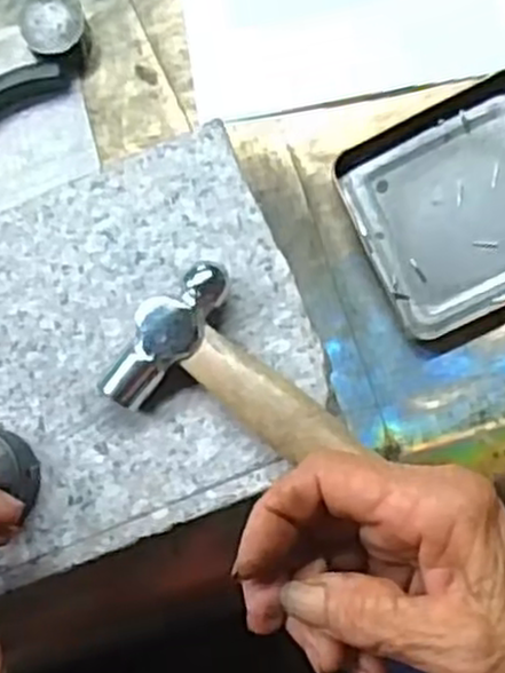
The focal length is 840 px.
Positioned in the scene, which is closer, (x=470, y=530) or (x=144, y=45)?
(x=470, y=530)

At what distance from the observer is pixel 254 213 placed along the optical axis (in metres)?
0.334

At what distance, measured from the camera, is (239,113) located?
1.389 feet

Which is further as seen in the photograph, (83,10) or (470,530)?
(83,10)

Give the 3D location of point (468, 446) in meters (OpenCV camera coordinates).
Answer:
(0.101, 0.052, 0.382)

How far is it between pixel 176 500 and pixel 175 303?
74 mm

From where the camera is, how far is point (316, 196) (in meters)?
0.409

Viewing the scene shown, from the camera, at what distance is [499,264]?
395mm

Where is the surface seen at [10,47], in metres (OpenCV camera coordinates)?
(-0.118, -0.137, 0.446)

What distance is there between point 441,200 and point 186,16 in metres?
0.152

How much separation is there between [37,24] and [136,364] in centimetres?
20.2

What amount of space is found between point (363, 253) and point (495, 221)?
0.062 m

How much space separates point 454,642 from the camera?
211 millimetres

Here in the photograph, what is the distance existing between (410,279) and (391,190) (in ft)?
0.142

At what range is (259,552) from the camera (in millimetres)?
242

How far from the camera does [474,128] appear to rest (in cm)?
40.9

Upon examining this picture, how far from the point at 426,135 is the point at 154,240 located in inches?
5.96

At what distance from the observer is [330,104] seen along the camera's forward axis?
422mm

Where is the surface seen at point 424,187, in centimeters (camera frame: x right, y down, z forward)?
(8.1, -6.7, 40.7)

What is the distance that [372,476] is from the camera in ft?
0.775
